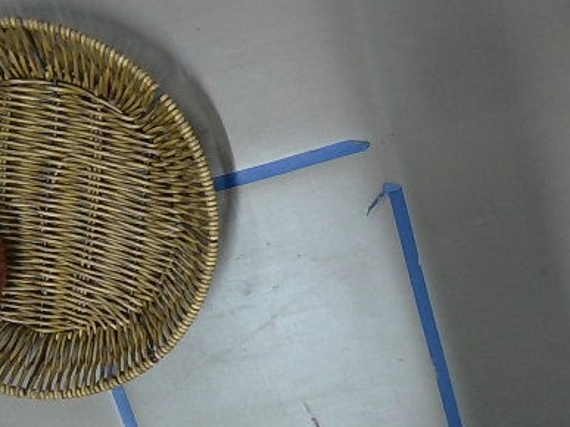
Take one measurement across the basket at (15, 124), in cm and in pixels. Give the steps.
Physical size ≈ 25.0 cm
Opposite edges: (39, 21), (39, 396)
Size in the image = 396 - 21 = 375 px
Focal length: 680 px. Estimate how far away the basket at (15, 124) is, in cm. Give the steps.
Depth = focal length × physical size / size in the image = 680 × 25.0 / 375 = 45.3 cm
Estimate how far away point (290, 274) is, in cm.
48.0
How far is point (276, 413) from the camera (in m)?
0.503
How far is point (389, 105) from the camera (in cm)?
45.3
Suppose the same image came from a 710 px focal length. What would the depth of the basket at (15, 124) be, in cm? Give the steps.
Depth = focal length × physical size / size in the image = 710 × 25.0 / 375 = 47.3 cm
